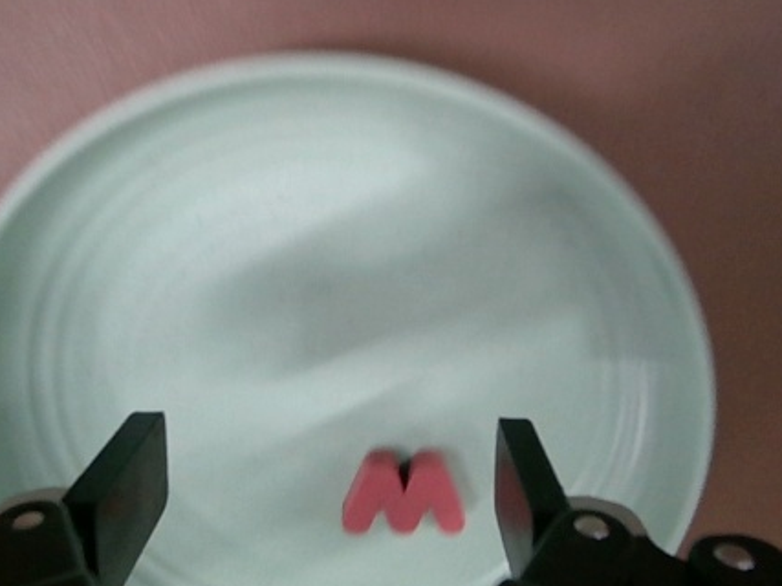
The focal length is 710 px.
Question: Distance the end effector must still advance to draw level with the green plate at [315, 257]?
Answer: 0.033 m

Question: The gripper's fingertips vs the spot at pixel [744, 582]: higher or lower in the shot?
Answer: higher

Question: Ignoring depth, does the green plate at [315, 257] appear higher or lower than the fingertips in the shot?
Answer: higher

